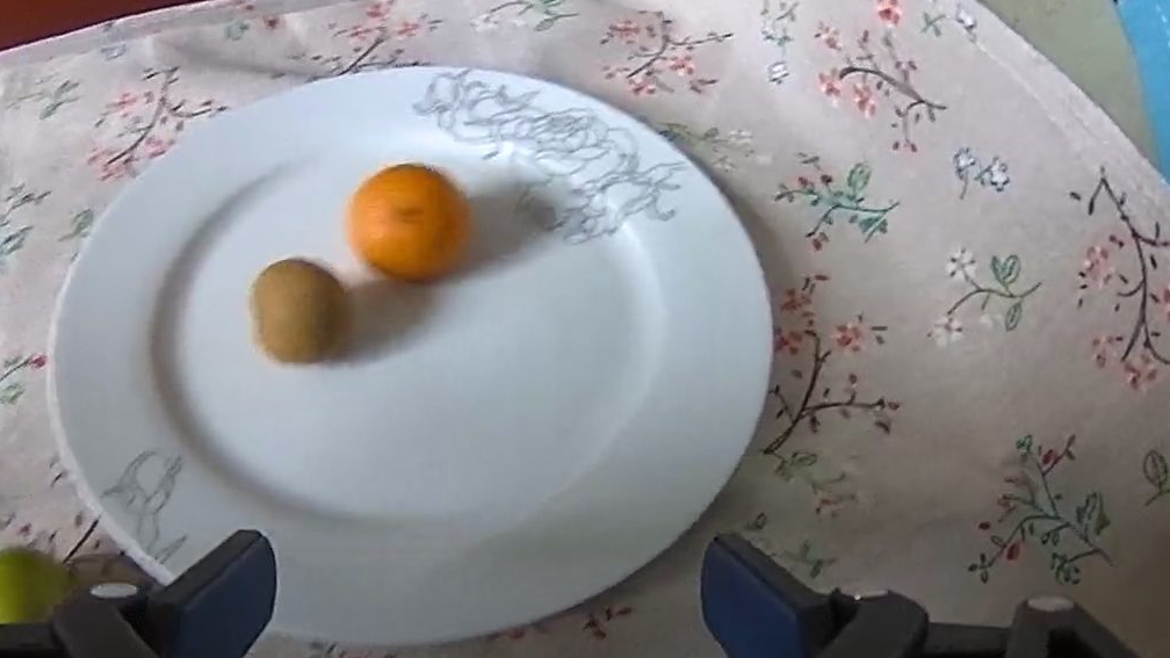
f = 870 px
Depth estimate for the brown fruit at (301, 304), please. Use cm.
22.5

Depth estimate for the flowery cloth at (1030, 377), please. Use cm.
20.8

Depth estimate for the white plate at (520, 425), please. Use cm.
22.4

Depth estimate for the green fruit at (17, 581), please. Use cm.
17.5

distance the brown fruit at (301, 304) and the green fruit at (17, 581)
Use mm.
102

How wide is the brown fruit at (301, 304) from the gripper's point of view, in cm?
2.6

